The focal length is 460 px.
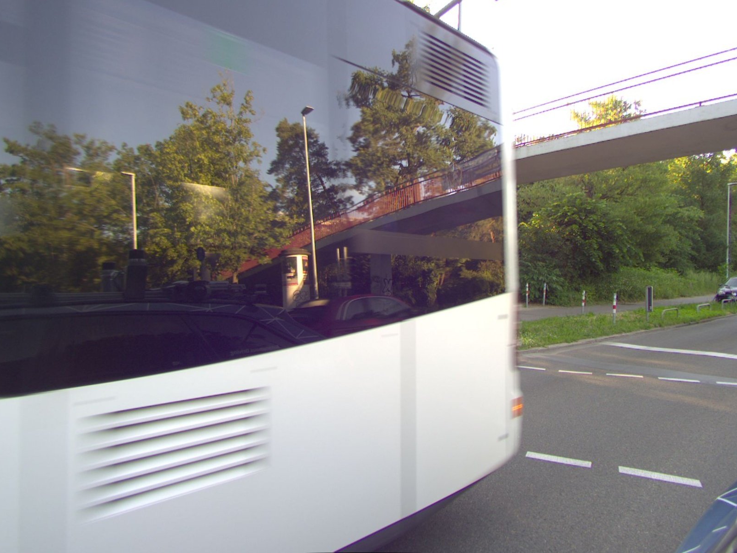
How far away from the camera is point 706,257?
3611 centimetres

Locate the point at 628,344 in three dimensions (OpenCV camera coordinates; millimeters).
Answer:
(5615, 1419, 9943)

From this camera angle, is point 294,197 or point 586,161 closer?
point 294,197

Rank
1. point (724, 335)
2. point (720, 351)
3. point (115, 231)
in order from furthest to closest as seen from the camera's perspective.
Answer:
point (724, 335), point (720, 351), point (115, 231)

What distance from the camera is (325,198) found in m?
1.90

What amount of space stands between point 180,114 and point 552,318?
13957mm

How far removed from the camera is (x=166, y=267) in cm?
143

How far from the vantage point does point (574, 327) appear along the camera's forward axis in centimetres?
1185

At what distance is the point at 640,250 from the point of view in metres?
21.7

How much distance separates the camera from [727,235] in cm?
3882

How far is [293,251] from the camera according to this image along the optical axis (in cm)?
172

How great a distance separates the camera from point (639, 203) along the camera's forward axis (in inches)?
872

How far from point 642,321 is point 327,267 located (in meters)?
14.2

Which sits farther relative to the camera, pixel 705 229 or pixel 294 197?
pixel 705 229

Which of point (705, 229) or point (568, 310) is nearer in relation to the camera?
point (568, 310)

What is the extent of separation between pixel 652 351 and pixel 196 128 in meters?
9.91

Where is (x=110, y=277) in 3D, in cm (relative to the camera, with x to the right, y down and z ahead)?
(-76, 0, 134)

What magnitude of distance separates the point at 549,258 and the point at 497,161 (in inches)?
750

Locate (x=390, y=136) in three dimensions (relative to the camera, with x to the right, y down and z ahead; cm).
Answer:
(10, -63, 213)

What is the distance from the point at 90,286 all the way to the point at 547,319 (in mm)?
13528

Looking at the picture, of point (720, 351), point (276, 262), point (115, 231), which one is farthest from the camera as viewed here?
point (720, 351)

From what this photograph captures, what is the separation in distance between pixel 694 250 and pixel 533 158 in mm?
38257

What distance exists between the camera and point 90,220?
1317 mm
